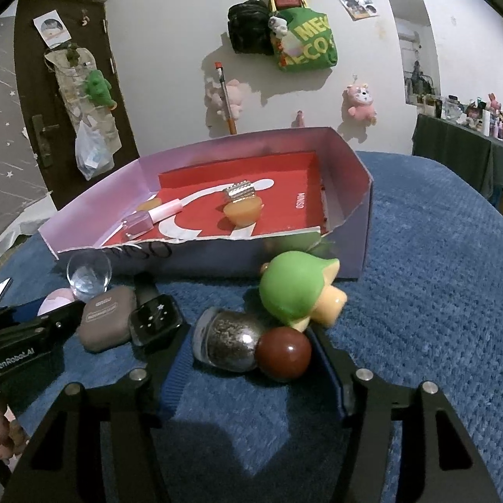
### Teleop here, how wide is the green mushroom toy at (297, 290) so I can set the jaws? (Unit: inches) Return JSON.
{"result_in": 1.5}

